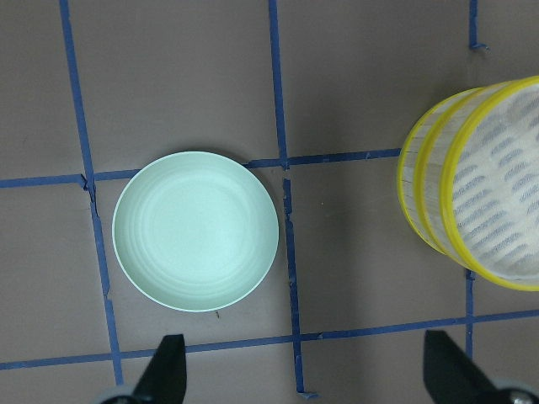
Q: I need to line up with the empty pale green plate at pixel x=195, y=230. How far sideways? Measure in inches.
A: Probably 4.3 inches to the left.
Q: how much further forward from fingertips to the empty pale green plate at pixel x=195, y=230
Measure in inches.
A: 13.2 inches.
